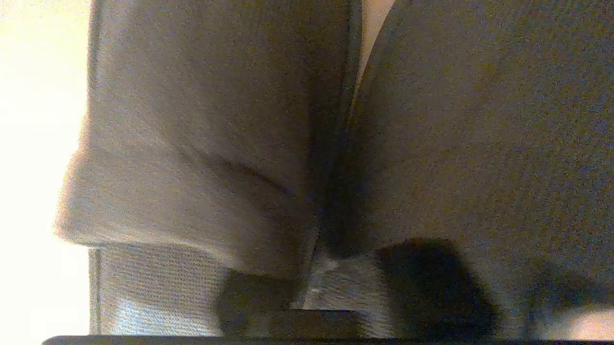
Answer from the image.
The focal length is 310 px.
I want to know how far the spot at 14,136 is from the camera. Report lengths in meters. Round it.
0.14 meters
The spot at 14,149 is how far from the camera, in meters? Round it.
0.14 meters
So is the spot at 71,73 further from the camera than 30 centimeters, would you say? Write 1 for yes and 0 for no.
0
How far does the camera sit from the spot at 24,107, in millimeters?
136 millimeters
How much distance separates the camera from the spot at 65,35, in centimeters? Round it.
13 centimeters
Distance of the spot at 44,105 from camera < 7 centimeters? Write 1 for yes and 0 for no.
0
